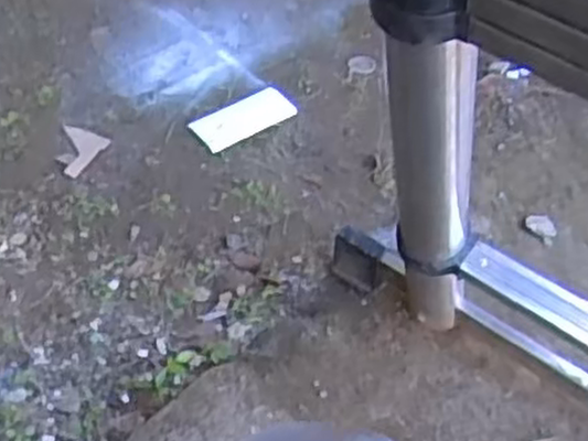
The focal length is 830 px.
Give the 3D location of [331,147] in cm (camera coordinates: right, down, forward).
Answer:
(5.6, -11.1, 125.3)

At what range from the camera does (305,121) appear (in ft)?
4.231

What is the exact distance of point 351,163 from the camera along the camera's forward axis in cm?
122.9

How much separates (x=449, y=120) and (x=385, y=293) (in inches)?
17.65

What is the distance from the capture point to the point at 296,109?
4.295 ft

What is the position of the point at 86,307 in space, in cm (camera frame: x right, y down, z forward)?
(-26.3, 11.0, 104.1)

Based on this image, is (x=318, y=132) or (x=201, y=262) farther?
(x=318, y=132)

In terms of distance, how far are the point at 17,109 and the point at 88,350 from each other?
45.4cm

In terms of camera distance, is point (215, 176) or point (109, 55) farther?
point (109, 55)

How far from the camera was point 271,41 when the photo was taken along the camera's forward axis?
1405 mm

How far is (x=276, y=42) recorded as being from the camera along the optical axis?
4.607 feet

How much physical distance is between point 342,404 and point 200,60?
660mm

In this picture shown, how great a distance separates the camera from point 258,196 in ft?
3.886

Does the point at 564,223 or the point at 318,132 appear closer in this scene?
the point at 564,223

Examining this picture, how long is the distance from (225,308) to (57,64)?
0.547m

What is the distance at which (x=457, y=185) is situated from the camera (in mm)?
743

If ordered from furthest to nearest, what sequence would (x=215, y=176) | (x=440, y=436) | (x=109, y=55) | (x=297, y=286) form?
(x=109, y=55) > (x=215, y=176) > (x=297, y=286) > (x=440, y=436)

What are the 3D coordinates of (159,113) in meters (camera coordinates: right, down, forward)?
(-0.209, -0.167, 1.279)

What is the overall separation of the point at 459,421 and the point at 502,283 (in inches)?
8.10

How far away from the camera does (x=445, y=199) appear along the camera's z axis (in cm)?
75.7

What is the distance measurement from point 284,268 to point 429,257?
1.011 ft

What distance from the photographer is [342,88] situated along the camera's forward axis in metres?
1.330

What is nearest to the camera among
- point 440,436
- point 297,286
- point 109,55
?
point 440,436
